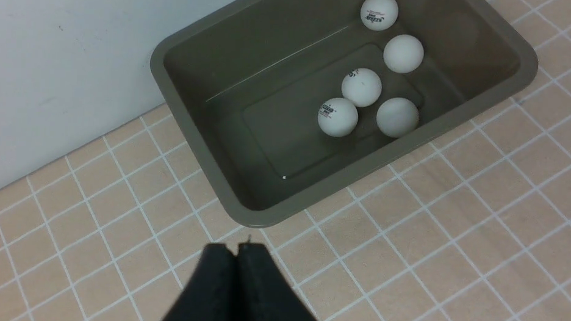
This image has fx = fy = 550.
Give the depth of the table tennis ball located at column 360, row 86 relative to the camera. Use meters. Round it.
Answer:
Approx. 0.56 meters
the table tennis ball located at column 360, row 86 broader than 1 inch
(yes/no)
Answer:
Yes
